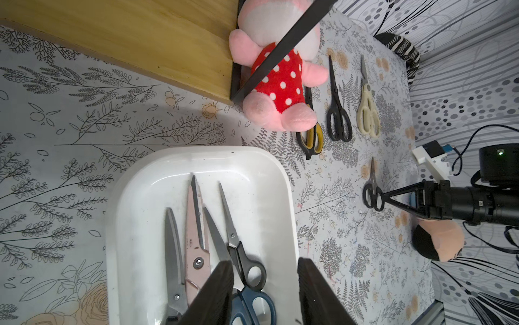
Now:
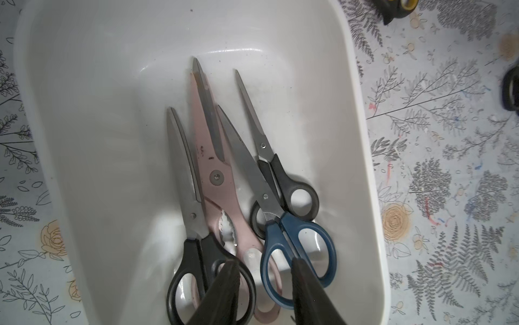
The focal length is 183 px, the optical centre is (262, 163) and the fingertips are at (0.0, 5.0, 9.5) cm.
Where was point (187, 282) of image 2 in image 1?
out of view
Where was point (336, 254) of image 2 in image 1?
[276, 315]
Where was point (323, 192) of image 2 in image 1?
[269, 268]
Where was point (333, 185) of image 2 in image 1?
[276, 264]
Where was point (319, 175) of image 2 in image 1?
[267, 254]
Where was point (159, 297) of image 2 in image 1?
out of view
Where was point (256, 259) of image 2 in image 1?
out of view
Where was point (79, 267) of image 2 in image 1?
out of view
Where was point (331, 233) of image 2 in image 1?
[273, 299]
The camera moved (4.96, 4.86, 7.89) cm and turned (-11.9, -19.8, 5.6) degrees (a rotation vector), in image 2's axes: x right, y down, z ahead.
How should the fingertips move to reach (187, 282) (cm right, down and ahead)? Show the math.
Match in image 1: out of view, so can't triangulate
Estimated depth: about 15.1 cm
Right of the camera: about -6.2 cm
Down from the camera: about 9.2 cm
Offset = (right, down, depth) - fingertips = (-6.2, 9.2, 15.1) - (0.0, 5.0, 9.5) = (-6.2, 4.2, 5.6) cm
Between the fingers? no
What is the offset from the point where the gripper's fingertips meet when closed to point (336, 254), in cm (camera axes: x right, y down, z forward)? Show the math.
Match in image 1: (276, 315)
Lens distortion: small
With the camera's turn undone = (276, 315) rotated by (11.9, 19.8, -5.6) degrees = (350, 265)
Parallax in x = 350 - 336 = 14 px
Pixels from centre = 350 - 262 = 88 px
Depth = (focal length * move right - pixels from centre * move ahead) / parallax = (183 * 4.96 - 88 * 7.89) / 14 = (907.68 - 694.32) / 14 = 213.36 / 14 = 15.2 cm
Right of the camera: about 6.2 cm
Down from the camera: about 7.1 cm
Offset = (right, down, depth) - fingertips = (6.2, 7.1, 15.2) - (0.0, 5.0, 9.5) = (6.2, 2.1, 5.7) cm
Between the fingers? no
